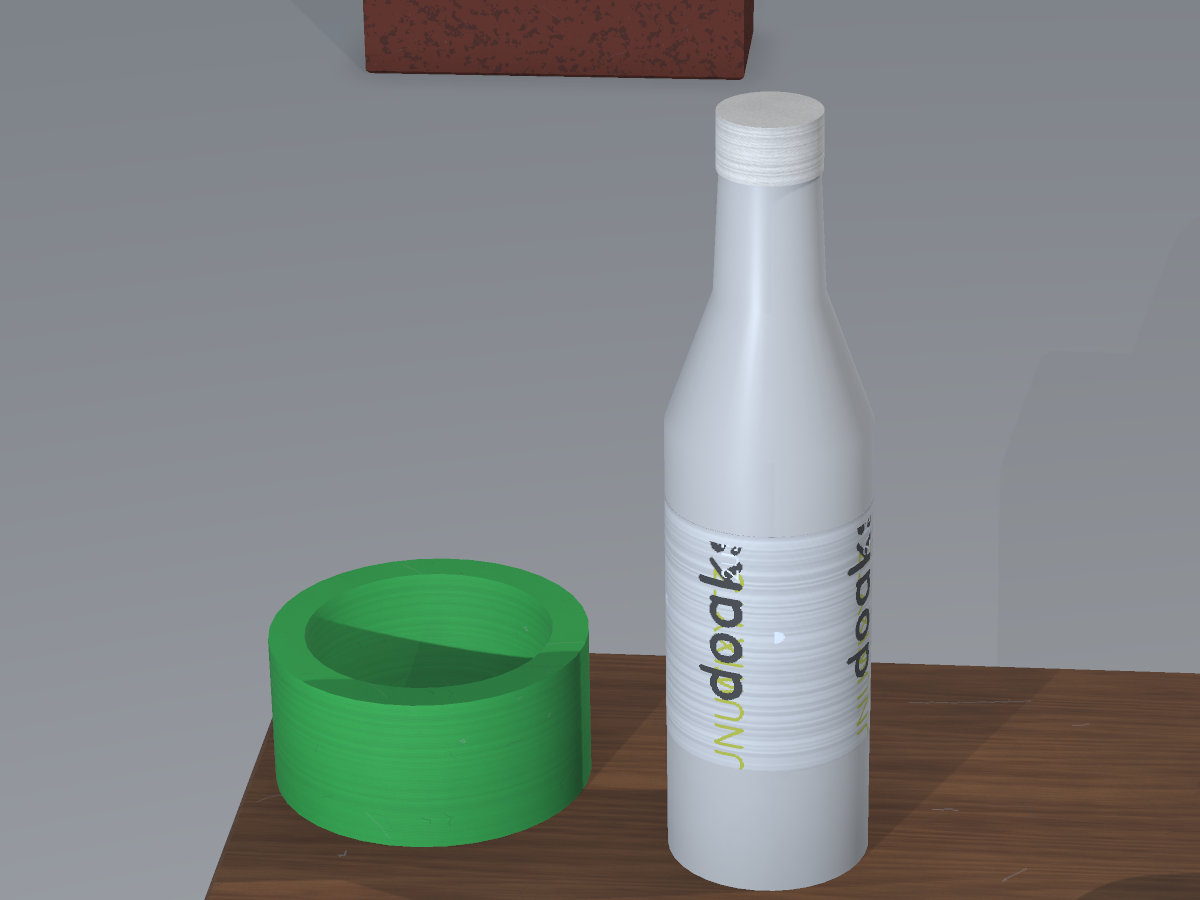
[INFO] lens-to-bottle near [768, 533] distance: 4 ft
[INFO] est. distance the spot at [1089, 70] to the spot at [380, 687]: 9 ft
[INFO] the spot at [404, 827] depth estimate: 4 ft
